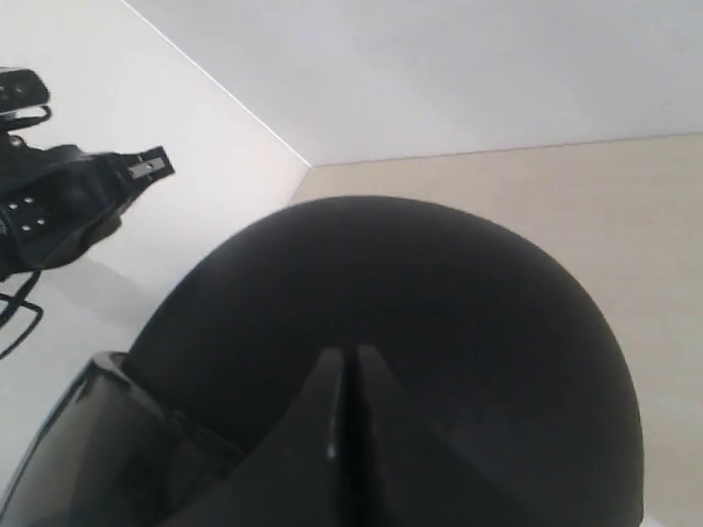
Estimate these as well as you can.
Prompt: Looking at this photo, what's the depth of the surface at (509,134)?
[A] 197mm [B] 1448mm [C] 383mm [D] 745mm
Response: [D]

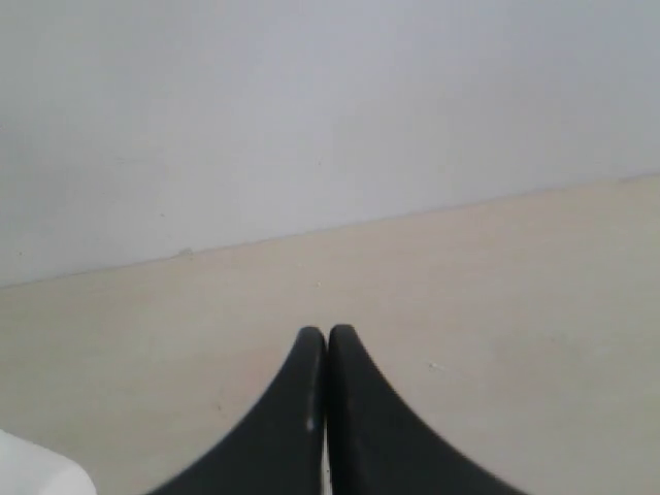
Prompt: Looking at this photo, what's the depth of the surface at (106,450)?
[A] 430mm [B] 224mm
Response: [A]

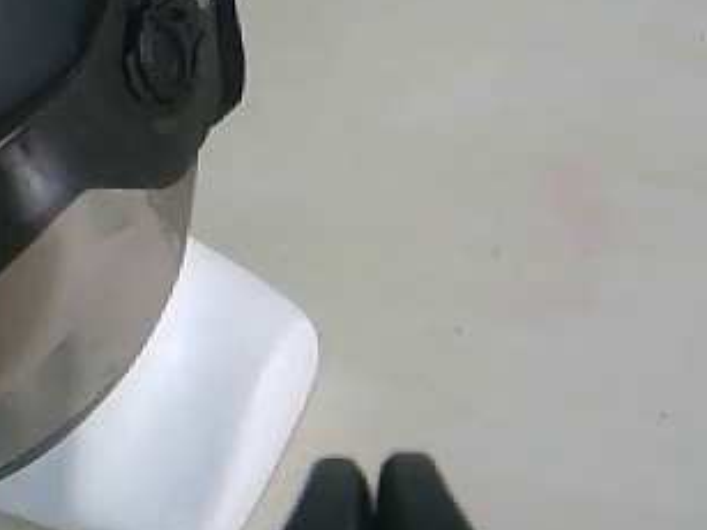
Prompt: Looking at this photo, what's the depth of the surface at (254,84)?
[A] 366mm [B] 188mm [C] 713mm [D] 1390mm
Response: [C]

